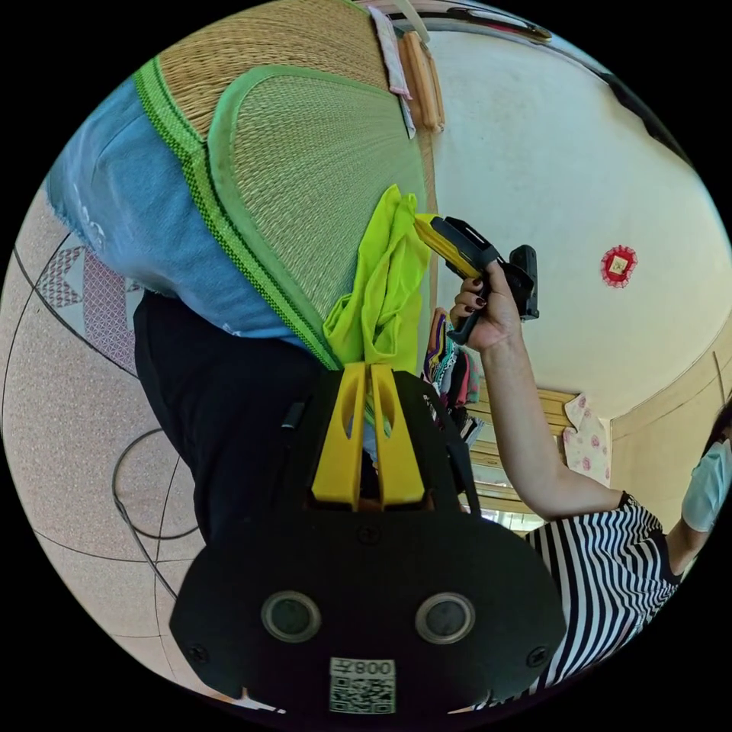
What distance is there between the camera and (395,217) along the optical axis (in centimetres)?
37.9

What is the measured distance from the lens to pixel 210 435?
0.172 meters

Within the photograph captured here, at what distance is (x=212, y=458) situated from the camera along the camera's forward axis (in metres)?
0.163

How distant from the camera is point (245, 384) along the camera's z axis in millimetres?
200

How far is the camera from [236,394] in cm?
19.3

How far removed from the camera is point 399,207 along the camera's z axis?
38.4 centimetres

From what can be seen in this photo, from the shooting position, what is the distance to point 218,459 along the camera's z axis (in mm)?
164

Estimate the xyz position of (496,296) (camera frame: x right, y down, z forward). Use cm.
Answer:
(14.8, -8.9, 21.6)

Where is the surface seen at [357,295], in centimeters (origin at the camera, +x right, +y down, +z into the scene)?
(-1.5, -9.7, 25.6)

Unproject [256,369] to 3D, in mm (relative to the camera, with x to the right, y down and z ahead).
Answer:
(-119, -5, 208)

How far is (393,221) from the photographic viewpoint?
1.236 ft

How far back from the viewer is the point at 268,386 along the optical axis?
0.689ft
